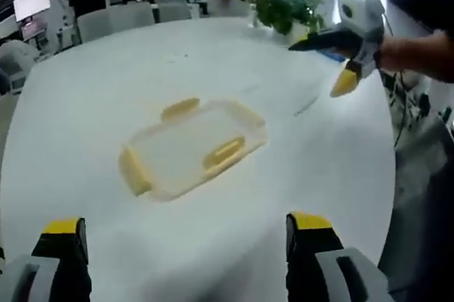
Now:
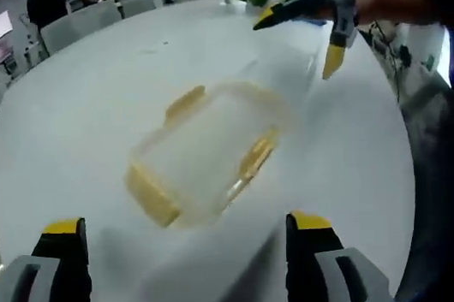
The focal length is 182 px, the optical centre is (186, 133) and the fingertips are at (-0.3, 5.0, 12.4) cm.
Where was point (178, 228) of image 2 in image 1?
[148, 200]
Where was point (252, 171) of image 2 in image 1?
[214, 170]
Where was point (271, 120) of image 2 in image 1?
[245, 134]
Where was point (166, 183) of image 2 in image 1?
[147, 166]
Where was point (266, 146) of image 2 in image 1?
[232, 154]
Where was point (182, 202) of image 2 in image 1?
[155, 181]
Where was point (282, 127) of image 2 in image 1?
[255, 144]
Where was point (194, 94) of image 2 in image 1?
[188, 104]
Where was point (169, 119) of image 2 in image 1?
[162, 120]
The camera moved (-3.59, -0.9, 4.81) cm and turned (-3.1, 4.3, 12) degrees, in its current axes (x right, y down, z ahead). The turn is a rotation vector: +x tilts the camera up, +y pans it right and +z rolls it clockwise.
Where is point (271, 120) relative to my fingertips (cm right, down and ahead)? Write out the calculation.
Same point in image 1: (245, 134)
Lens distortion: too large to triangulate
Depth ≈ 20.3 cm
Right of the camera ≈ 10.3 cm
Down from the camera ≈ -1.7 cm
From the fingertips = (right, down, depth) − fingertips = (10.3, -1.7, 20.3) − (-0.3, 5.0, 12.4) = (10.6, -6.7, 7.9) cm
Is that point where the fingertips would close? no
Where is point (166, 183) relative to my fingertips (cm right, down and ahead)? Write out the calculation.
Same point in image 1: (147, 166)
Lens distortion: small
Corrected for the turn = (147, 166) rotated by (3.1, -4.3, -12) degrees = (140, 165)
Disparity in x = 140 − 166 = -26 px
Pixels from centre = 140 − 186 = -46 px
Depth = (focal length × move right − pixels from centre × move ahead) ÷ disparity = (182 × (-3.59) − (-46) × 4.81) ÷ (-26) = (-653.38 − (-221.26)) ÷ (-26) = -432.12 ÷ (-26) = 16.6 cm
Right of the camera ≈ -1.9 cm
Down from the camera ≈ 4.7 cm
From the fingertips = (right, down, depth) − fingertips = (-1.9, 4.7, 16.6) − (-0.3, 5.0, 12.4) = (-1.6, -0.3, 4.2) cm
Is that point where the fingertips would close? no
